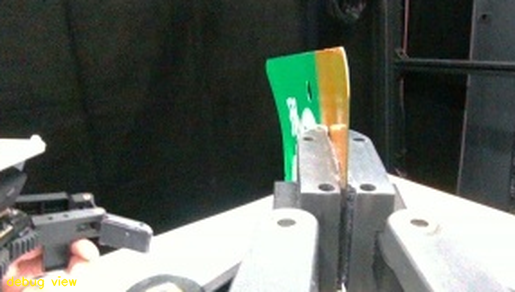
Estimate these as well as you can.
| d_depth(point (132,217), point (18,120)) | 0.18 meters |
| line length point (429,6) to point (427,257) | 1.46 meters |
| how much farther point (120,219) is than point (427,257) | 0.26 meters |
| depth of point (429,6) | 1.31 meters |
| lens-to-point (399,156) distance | 1.54 meters |
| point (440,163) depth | 1.47 meters |
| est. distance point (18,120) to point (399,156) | 1.28 meters |
